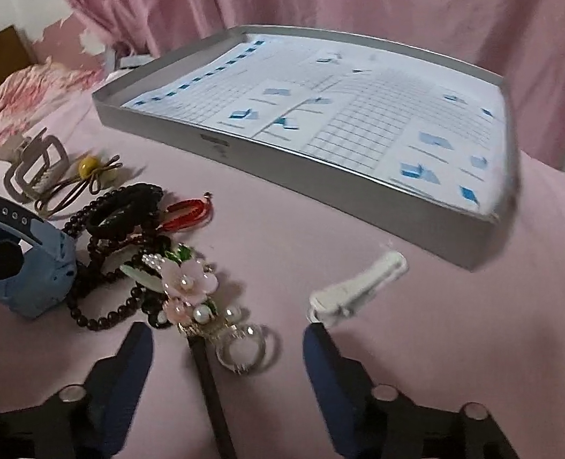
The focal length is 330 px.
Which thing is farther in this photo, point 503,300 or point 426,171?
point 426,171

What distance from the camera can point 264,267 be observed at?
15.9 centimetres

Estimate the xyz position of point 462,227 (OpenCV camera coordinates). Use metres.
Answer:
(0.083, -0.002, 0.134)

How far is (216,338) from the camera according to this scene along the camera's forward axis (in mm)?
133

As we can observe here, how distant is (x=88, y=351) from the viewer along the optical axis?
12.9 cm

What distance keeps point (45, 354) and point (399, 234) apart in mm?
193

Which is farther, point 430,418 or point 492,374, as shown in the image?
point 492,374

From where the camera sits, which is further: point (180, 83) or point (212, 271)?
point (180, 83)

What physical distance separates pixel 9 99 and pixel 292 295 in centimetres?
208.0

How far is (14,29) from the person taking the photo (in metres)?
1.448

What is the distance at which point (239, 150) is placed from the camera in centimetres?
19.1

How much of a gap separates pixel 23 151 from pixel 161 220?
14.6 centimetres

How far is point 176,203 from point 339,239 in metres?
0.101

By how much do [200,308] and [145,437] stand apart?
0.198 feet

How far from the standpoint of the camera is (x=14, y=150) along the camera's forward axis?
20.0cm

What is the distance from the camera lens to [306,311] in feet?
0.466

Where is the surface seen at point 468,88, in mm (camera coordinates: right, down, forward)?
(199, -145, 281)

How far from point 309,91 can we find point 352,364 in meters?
0.252

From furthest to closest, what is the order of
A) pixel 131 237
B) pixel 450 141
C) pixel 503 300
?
pixel 450 141
pixel 131 237
pixel 503 300

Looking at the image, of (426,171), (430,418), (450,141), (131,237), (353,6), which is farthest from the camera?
(353,6)

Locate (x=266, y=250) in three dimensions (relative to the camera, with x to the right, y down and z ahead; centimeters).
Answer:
(-0.8, 1.1, 16.7)

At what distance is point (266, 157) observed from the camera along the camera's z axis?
0.181 metres

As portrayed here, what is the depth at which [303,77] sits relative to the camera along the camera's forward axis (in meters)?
0.305
